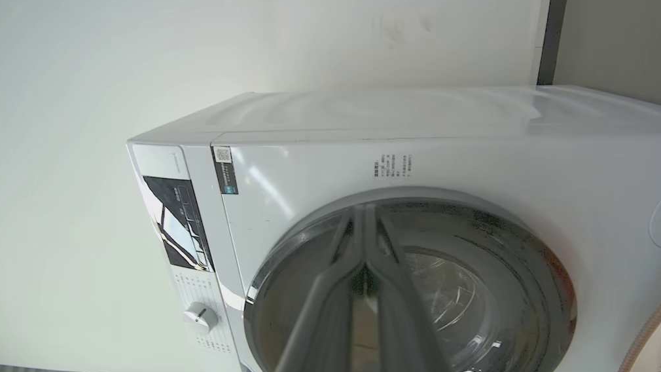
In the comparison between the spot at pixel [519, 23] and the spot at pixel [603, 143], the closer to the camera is the spot at pixel [603, 143].
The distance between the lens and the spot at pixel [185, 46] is 39.6 inches.
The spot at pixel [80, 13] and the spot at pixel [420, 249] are 47.5 inches apart.
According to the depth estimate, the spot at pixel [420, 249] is 16.4 inches from the camera.
